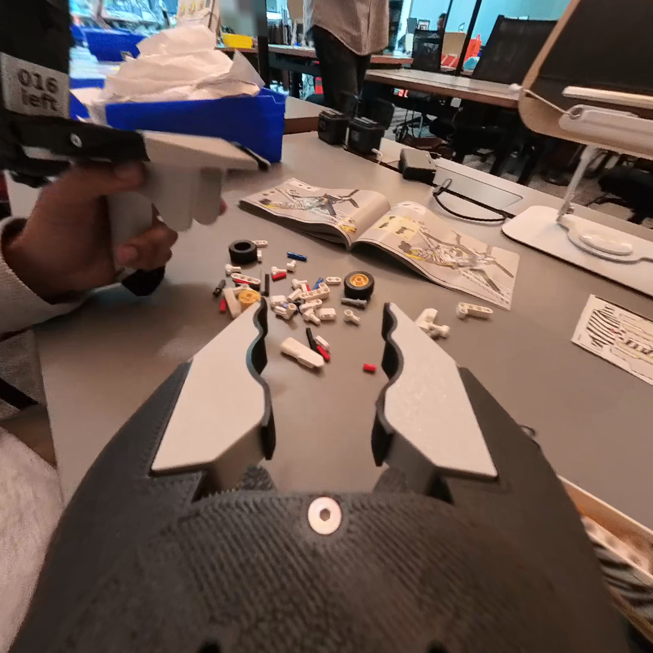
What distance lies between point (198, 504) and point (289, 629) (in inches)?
0.98

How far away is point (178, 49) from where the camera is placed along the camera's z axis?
400 mm

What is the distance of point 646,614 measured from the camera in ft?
0.337

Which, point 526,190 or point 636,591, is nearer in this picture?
point 636,591

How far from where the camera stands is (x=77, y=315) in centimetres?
23.3

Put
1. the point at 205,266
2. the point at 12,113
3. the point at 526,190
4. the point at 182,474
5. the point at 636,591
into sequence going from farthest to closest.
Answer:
the point at 526,190
the point at 205,266
the point at 12,113
the point at 636,591
the point at 182,474

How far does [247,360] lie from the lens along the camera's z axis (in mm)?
92

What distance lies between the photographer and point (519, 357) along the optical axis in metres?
0.236

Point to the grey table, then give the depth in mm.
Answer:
(530, 406), 204 mm

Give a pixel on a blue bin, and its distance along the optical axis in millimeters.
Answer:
(212, 120), 412 millimeters

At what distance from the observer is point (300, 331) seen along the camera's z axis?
0.239 metres

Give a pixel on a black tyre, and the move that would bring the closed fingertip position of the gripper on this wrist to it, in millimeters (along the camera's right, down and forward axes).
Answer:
(243, 251), offset (-89, -66, 140)

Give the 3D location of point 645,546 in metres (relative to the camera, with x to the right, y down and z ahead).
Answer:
(0.133, 0.092, 0.115)

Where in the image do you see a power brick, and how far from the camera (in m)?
(417,164), 0.516 m

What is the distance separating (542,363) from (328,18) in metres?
2.037

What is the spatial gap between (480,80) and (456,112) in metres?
0.879

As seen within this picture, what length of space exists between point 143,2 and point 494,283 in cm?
645.6

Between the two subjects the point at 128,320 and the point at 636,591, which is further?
the point at 128,320

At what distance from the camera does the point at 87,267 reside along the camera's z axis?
0.712ft

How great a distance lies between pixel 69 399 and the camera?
18.3cm

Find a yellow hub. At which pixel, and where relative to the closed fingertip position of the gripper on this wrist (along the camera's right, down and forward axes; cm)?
[358, 284], offset (3.2, -2.6, 11.4)

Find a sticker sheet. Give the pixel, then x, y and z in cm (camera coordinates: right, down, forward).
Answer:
(618, 335), at (28.0, 0.9, 26.2)

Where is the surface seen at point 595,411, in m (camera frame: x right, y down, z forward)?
(0.200, 0.063, 0.204)
